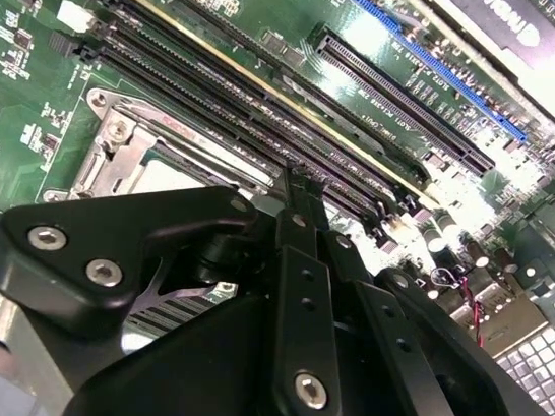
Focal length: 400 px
Compute the depth of the socket located at (x=130, y=155) in camera coordinates. Round it.
16 centimeters.

Depth of the point at (x=345, y=329) minus depth of the point at (x=143, y=382)? Round it.
4 centimeters.

Tell me how far it is between the point at (x=143, y=382) and the socket located at (x=130, y=155). Round it.
12 centimeters.

camera to the point at (x=88, y=257) distance pls
Round it.
7 centimeters.

The point at (x=193, y=8) and the point at (x=345, y=329): distance? Round it.
11 centimeters.

Please tell me the depth of the point at (x=193, y=8) as seen from the camera. Round it.
14 centimeters.

